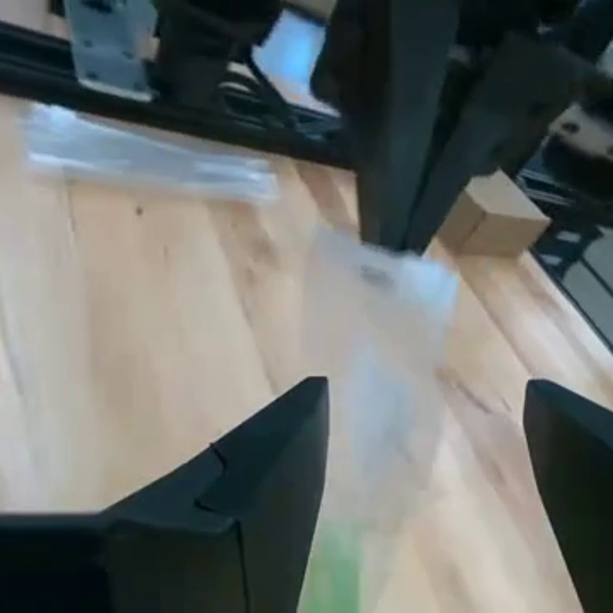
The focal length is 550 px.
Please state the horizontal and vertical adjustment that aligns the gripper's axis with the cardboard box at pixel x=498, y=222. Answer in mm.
Shift 98 millimeters right and 43 millimeters down.
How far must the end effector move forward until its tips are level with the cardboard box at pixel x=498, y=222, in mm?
Around 425 millimeters forward.
